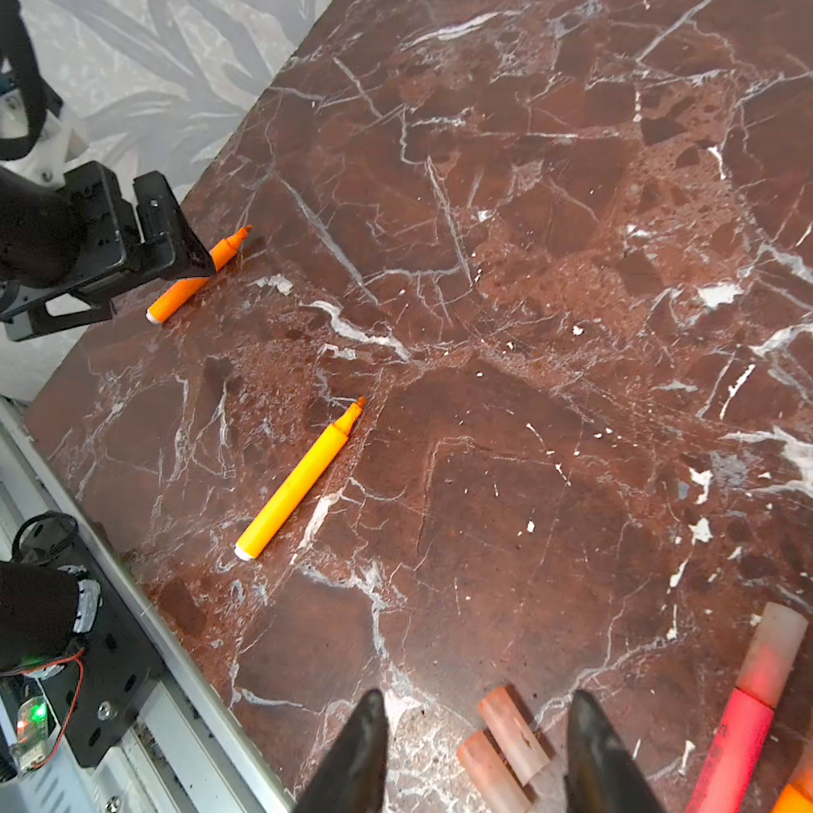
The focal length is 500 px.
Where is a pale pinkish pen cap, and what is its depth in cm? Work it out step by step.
Position in the image: (781, 628)
Endpoints: (754, 696), (789, 609)
Apparent span = sqrt((789 - 754)**2 + (696 - 609)**2) = 94 px
True span ~ 3.6 cm
Depth = focal length * true span / apparent span = 500 * 3.6 / 94 = 19.1 cm
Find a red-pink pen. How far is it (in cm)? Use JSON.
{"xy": [737, 745], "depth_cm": 19.3}
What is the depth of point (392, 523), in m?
0.30
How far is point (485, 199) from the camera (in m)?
0.37
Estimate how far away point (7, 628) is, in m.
0.30
